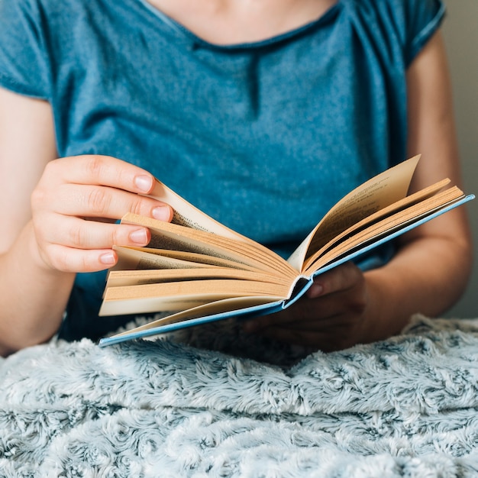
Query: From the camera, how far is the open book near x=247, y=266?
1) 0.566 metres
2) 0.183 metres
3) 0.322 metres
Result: 1
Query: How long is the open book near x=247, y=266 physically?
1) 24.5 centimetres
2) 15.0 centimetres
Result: 1
